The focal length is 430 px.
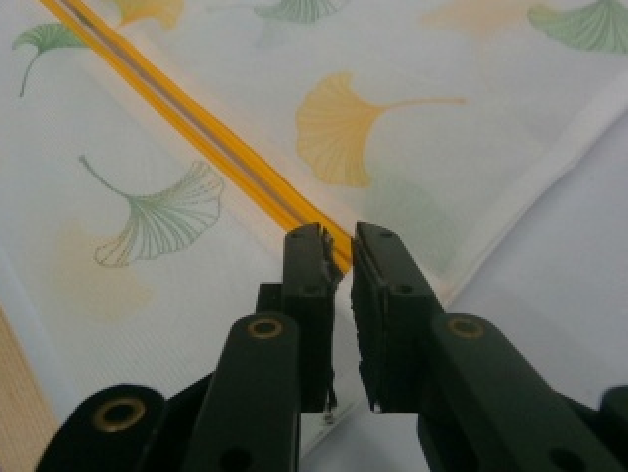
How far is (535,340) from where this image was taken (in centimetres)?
12.9

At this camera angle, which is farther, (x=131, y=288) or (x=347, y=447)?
(x=131, y=288)

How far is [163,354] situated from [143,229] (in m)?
0.051

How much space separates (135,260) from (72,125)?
8.5 cm

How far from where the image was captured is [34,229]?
0.177m

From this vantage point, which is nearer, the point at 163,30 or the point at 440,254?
the point at 440,254

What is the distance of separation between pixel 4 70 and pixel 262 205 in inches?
6.98

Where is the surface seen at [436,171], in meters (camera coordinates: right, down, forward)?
(0.044, -0.023, 0.156)

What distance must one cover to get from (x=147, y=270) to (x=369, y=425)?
0.098m

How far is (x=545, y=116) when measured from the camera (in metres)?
0.160

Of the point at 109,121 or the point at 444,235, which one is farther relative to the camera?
the point at 109,121

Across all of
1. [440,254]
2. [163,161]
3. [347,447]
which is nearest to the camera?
[347,447]

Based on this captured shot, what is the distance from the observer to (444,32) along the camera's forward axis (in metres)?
0.187

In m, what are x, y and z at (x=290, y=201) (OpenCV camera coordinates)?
(-0.009, -0.013, 0.161)

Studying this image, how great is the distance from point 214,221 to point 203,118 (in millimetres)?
52

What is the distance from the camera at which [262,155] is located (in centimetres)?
17.2

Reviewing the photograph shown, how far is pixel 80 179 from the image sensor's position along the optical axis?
0.184 m

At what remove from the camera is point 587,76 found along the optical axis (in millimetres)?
165

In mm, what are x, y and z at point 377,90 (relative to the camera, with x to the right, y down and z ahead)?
(26, -60, 177)

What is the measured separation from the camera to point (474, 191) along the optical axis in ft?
0.495

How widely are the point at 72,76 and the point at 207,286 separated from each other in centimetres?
14.3

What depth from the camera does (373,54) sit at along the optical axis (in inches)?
7.36

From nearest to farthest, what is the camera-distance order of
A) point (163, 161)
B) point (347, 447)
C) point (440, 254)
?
point (347, 447)
point (440, 254)
point (163, 161)
